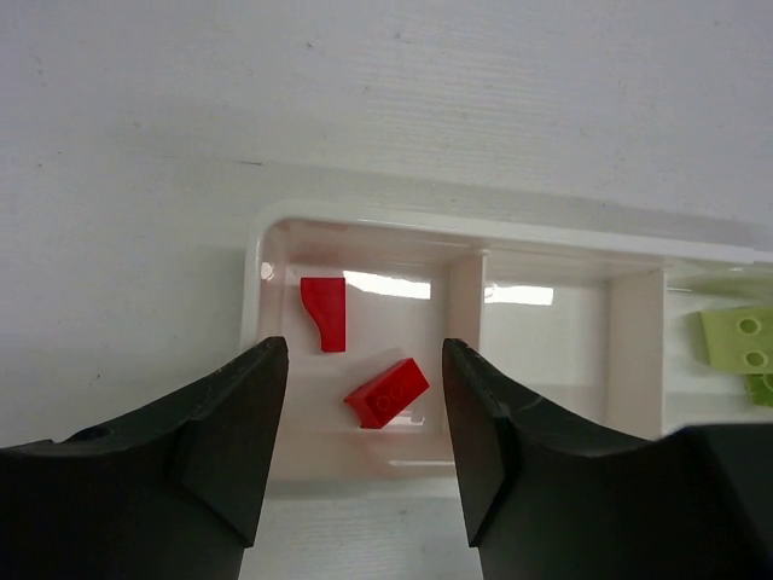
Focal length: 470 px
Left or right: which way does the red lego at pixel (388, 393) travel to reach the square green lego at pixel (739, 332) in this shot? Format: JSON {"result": "right"}
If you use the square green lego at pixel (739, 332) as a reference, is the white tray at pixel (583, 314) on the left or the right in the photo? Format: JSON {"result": "left"}
